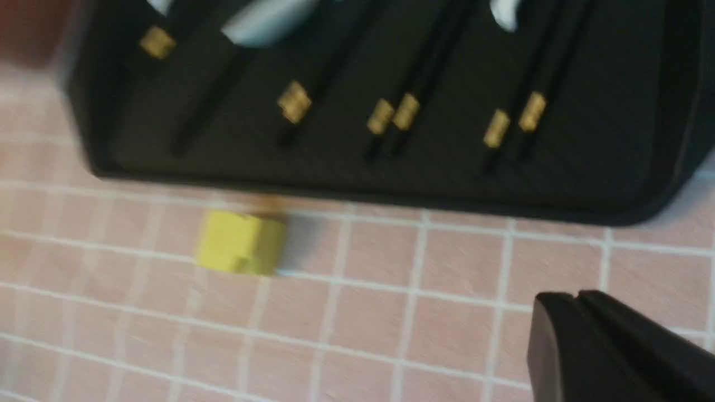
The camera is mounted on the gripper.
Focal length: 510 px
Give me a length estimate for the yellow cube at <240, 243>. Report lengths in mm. 54
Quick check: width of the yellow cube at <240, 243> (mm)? 37
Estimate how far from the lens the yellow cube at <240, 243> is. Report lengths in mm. 305
